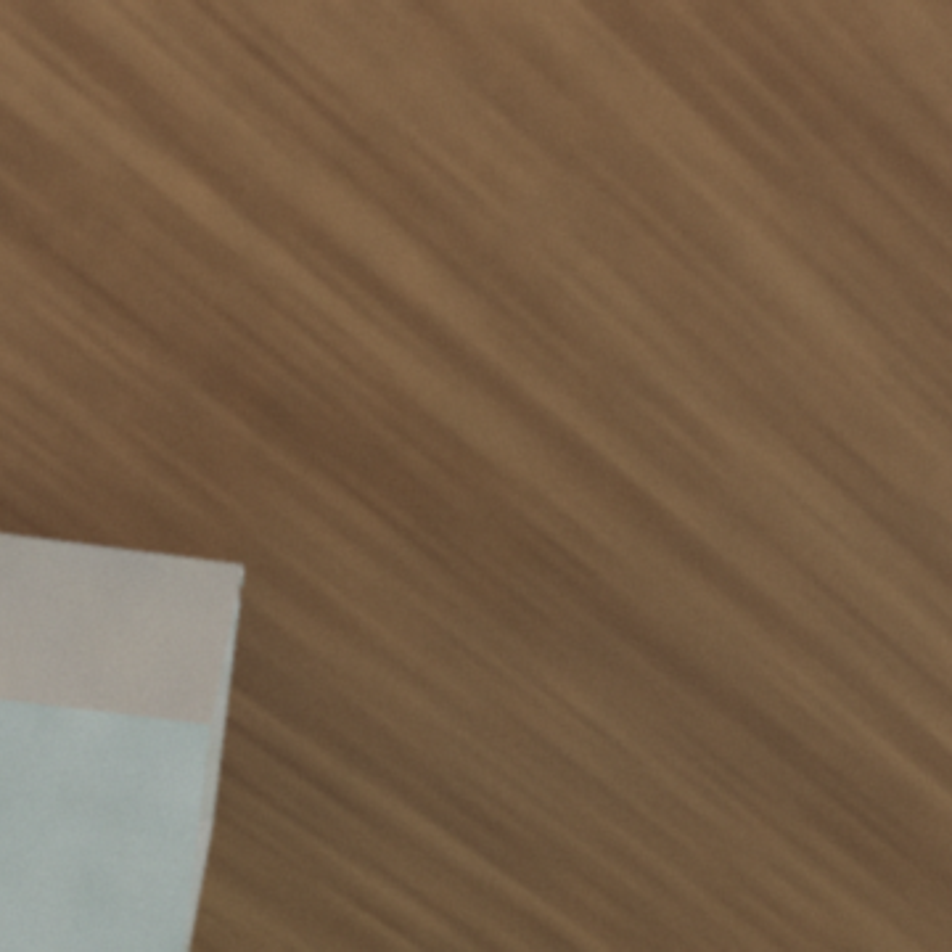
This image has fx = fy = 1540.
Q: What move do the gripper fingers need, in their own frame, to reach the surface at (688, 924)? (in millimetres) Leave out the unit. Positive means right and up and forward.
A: [34, -39, 48]
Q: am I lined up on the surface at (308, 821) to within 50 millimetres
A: yes
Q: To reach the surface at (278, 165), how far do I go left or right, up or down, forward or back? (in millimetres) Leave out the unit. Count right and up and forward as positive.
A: [-7, 44, 45]
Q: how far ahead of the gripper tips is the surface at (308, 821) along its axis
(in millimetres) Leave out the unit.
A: 46
